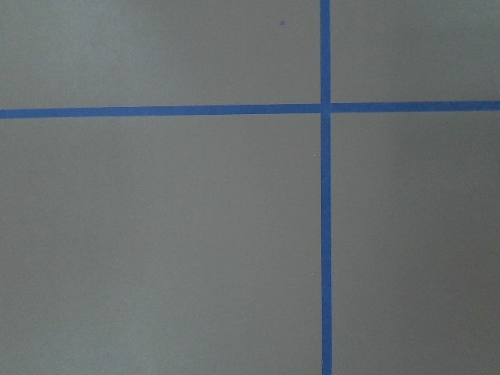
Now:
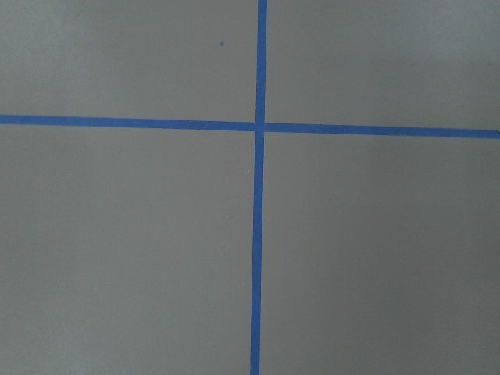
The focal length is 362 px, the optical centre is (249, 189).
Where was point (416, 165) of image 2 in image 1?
out of view
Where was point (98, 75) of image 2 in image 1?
[157, 63]
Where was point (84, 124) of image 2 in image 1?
[146, 114]
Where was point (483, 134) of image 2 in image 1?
out of view
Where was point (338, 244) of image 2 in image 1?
[415, 232]
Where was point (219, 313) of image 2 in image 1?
[287, 305]
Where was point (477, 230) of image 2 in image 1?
out of view
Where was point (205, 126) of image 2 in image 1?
[268, 110]
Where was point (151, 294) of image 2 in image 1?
[217, 285]
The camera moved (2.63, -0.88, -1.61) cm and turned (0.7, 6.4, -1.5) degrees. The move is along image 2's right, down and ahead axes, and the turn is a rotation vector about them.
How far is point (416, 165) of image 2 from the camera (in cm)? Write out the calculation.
Same point in image 1: out of view, so can't triangulate
Estimated depth ≈ 39.5 cm
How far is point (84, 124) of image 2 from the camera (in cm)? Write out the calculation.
Same point in image 1: (146, 114)
Lens distortion: small
Corrected for the turn = (146, 114) rotated by (-0.7, -6.4, 1.5) degrees = (103, 112)
Parallax in x = 103 − 84 = 19 px
Pixels from centre = 103 − 249 = -146 px
Depth = (focal length × move right − pixels from centre × move ahead) / parallax = (362 × 2.63 − (-146) × (-1.61)) / 19 = (952.06 − 235.06) / 19 = 717 / 19 = 37.7 cm
